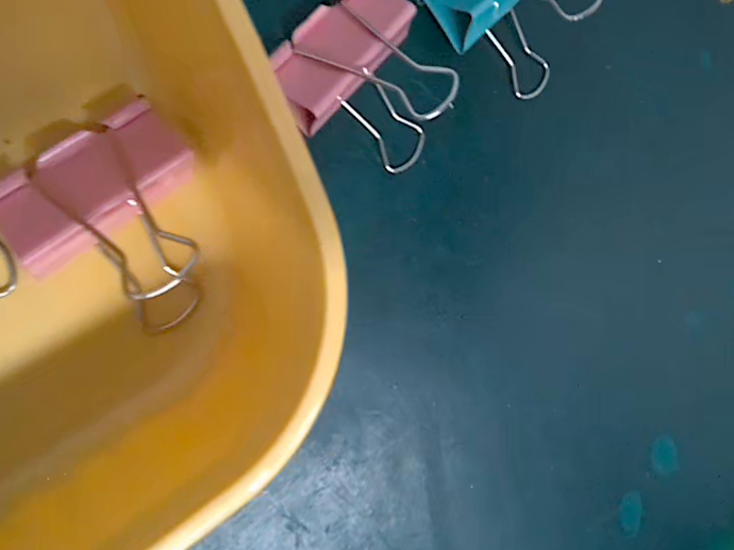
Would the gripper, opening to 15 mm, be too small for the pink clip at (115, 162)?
yes

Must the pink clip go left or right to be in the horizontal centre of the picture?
right

